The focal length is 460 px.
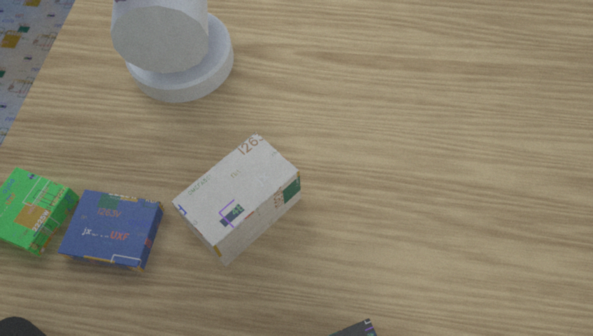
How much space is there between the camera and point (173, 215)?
52.4cm

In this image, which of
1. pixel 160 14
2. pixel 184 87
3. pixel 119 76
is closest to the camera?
pixel 160 14

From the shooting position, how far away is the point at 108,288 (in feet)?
1.60

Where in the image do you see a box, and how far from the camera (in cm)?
(239, 198), 45.5 cm

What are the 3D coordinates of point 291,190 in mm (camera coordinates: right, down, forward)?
(-5, 24, 489)

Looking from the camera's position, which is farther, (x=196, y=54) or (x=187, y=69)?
(x=187, y=69)

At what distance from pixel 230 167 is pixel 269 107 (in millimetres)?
144

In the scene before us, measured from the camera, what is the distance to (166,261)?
1.638ft

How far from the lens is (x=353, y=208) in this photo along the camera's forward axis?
0.52 meters

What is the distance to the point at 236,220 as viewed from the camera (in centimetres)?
44.4

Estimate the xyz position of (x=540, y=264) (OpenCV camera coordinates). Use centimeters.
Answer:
(25.5, 10.1, 48.4)

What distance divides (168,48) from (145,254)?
229mm

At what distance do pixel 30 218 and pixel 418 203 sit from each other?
1.397 feet

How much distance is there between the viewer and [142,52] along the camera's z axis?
52.2 centimetres

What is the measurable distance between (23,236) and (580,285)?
0.58 meters

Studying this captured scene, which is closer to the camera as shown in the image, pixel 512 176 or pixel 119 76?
pixel 512 176

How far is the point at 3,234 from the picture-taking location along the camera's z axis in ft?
1.61

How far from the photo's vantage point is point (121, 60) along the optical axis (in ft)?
2.08
